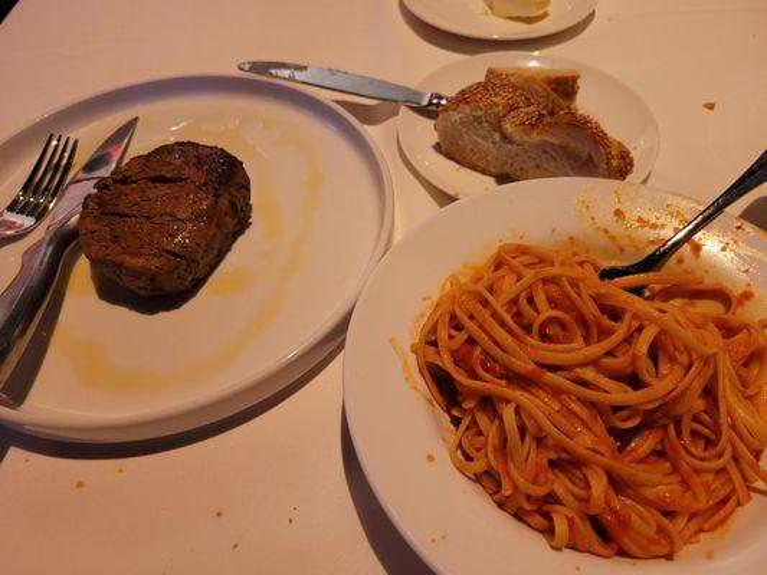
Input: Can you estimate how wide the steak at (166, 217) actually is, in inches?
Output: 3.7
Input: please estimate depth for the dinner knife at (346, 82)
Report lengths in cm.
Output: 44.8
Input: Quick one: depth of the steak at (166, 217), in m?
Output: 0.356
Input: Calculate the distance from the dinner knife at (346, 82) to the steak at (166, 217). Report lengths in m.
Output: 0.162
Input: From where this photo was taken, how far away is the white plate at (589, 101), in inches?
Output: 17.0
